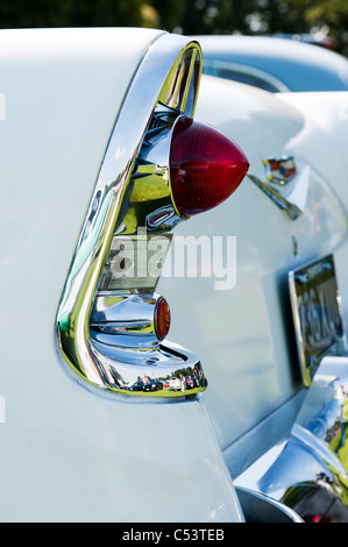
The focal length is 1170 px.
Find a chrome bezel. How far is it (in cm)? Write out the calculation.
Location: (105, 219)
Edges: (101, 386), (161, 34)
Size in pixels = sqrt((161 - 101)**2 + (386 - 34)**2) = 357 px
Real size ~ 39.4 cm
Distance = focal length * real size / size in pixels = 1170 * 39.4 / 357 = 129.1 cm
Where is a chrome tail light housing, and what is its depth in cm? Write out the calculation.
Location: (134, 240)
Edges: (113, 390), (165, 34)
Size in pixels = sqrt((165 - 113)**2 + (390 - 34)**2) = 360 px
Real size ~ 40.1 cm
Distance = focal length * real size / size in pixels = 1170 * 40.1 / 360 = 130.3 cm
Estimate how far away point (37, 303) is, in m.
1.28
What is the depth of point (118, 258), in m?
1.31
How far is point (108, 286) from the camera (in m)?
1.31
